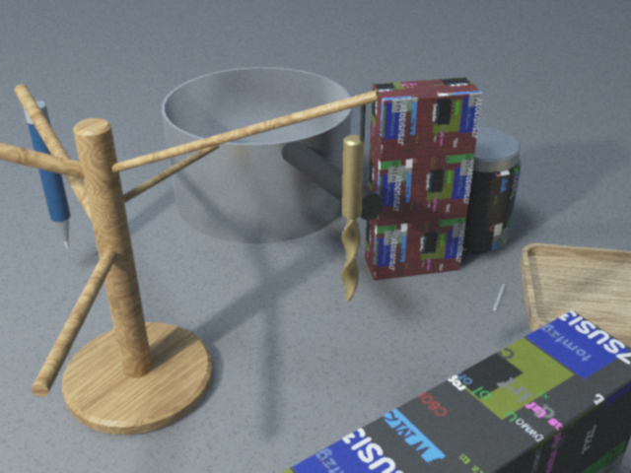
The box @ [421, 174] is how far from the tray @ [611, 289]? They're about 21.7 cm apart.
Where along the depth axis is the pot @ [260, 173], counting from the camera? The camera is 71.2 cm from the pot @ [260, 173].
Of pixel [74, 468] and pixel [460, 152], which sits deeper in the scene? The farther one is pixel [460, 152].
